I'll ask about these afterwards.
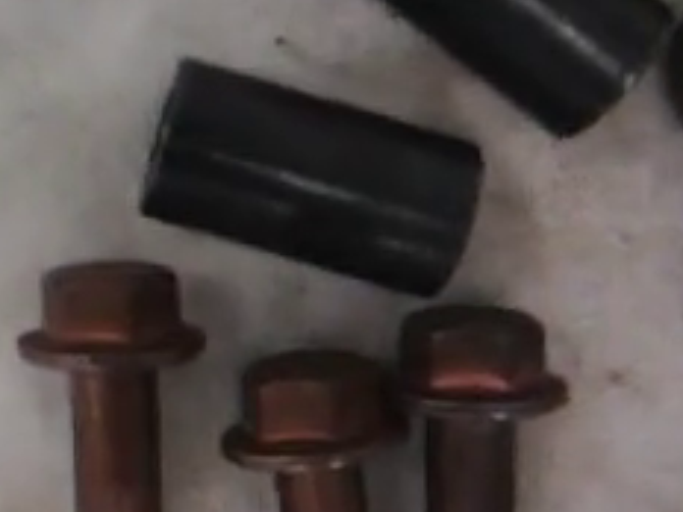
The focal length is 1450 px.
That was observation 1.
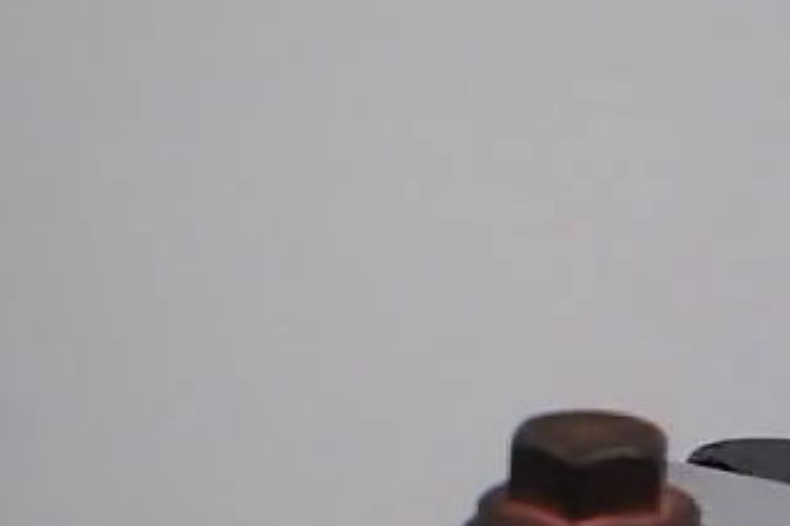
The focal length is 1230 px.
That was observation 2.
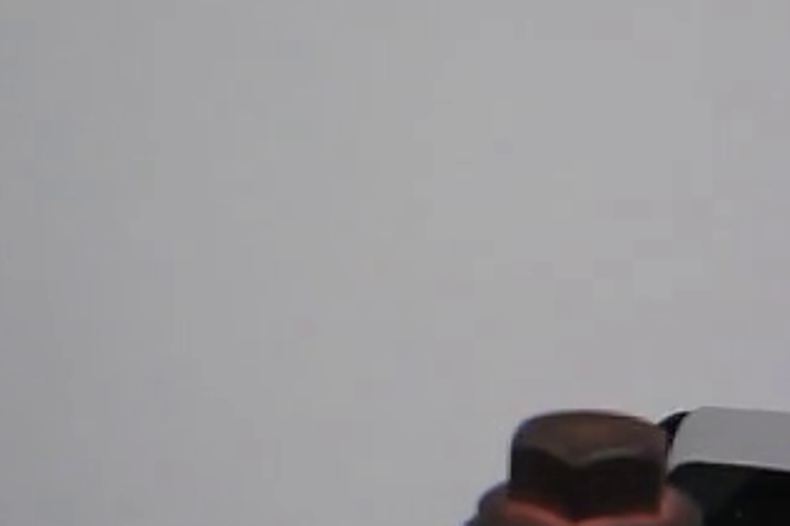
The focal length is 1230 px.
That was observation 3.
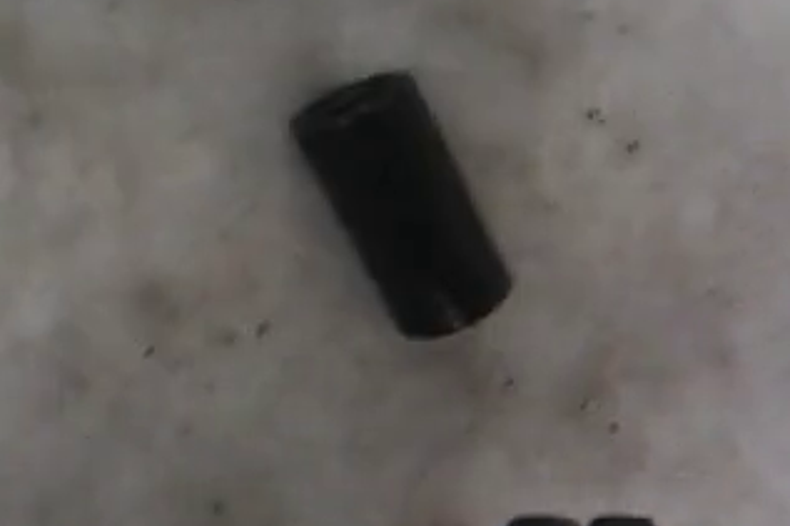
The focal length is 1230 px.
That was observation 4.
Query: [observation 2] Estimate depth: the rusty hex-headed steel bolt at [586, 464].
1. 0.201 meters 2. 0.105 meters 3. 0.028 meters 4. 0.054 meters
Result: 2
